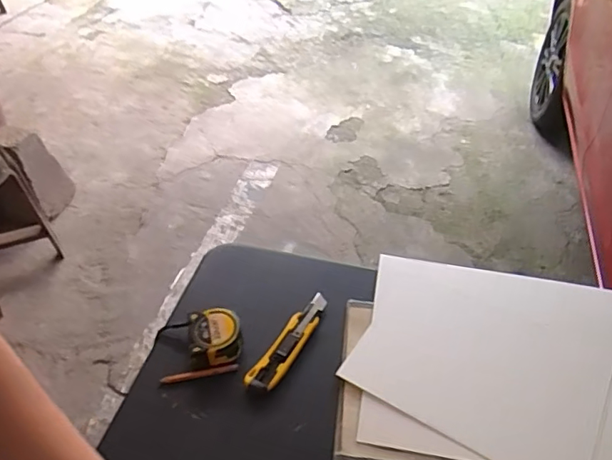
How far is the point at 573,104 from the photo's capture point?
2.380 meters

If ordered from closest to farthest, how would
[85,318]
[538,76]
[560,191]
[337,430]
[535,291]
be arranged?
[337,430] < [535,291] < [85,318] < [560,191] < [538,76]

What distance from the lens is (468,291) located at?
76.2 centimetres

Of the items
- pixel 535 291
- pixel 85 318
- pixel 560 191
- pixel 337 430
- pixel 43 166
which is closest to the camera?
pixel 337 430

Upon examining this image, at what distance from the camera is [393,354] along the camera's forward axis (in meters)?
0.686

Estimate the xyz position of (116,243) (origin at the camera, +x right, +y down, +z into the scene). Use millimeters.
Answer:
(-662, 46, 1864)

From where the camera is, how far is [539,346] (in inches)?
27.70

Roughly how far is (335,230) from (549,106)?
128.5 centimetres

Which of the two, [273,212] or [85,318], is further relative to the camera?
[273,212]

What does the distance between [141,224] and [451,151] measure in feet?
4.452

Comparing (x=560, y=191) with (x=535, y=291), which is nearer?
(x=535, y=291)

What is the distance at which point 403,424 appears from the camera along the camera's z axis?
23.73 inches

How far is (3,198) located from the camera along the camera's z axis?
5.234 ft

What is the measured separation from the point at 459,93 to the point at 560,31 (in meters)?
0.502

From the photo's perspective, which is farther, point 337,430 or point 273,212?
point 273,212

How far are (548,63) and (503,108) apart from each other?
26.7cm

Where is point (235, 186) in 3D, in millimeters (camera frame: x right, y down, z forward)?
(-283, -172, 2124)

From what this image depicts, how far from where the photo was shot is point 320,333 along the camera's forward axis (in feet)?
2.286

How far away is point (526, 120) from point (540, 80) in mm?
195

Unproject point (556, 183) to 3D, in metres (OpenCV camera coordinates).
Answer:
(1.034, -0.193, 2.207)

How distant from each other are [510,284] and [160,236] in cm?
138.2

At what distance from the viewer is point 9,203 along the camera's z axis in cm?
163.3

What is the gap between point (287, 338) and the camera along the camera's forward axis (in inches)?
26.58
